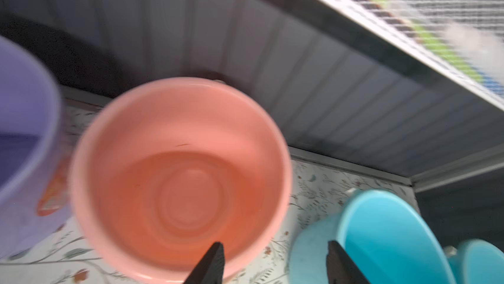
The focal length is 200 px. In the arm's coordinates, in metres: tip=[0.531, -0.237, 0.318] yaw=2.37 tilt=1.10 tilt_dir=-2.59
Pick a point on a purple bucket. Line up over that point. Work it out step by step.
Purple bucket: pixel (44, 210)
Going straight down, the gripper lands at: (193, 269)
Error right in the image: about -0.176 m
Error up in the image: about 0.046 m
Image right, in the arm's axes = (cos(yaw), sin(yaw)) = (cos(2.37), sin(2.37)) = (-0.717, 0.697)
Image up, in the arm's axes = (-sin(yaw), cos(yaw)) = (-0.697, -0.717)
Move = error right * image right + error up * image up = -0.176 * (-0.717, 0.697) + 0.046 * (-0.697, -0.717) = (0.094, -0.156) m
New position = tip + move = (0.531, -0.237) + (0.094, -0.156) = (0.625, -0.393) m
Distance to move = sqrt(0.094^2 + (-0.156)^2) = 0.182 m
Lined up already (within 0.02 m)? 0.182 >= 0.02, so no
